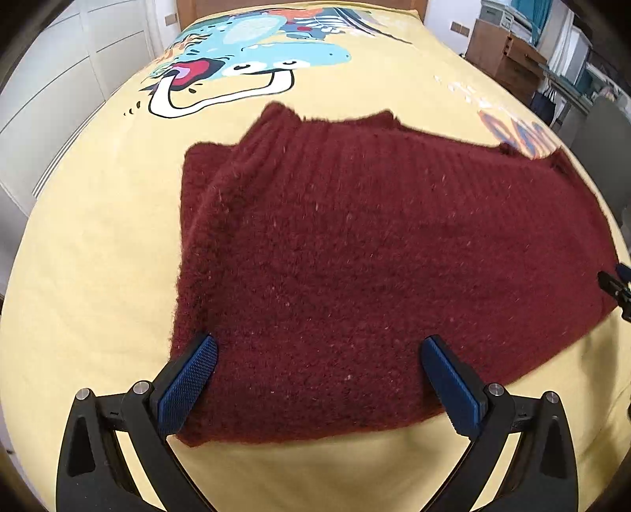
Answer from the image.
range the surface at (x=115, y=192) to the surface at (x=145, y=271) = 12 centimetres
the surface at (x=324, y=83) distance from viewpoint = 27 centimetres
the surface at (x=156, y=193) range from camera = 18 centimetres
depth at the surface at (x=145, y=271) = 14 centimetres
